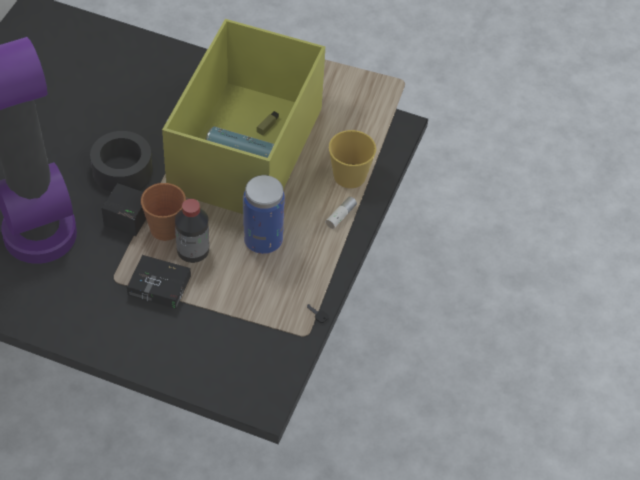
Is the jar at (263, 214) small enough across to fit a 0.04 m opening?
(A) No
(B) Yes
A
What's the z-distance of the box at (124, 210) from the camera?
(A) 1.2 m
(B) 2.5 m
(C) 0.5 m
B
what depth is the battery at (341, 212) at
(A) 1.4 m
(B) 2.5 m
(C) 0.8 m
B
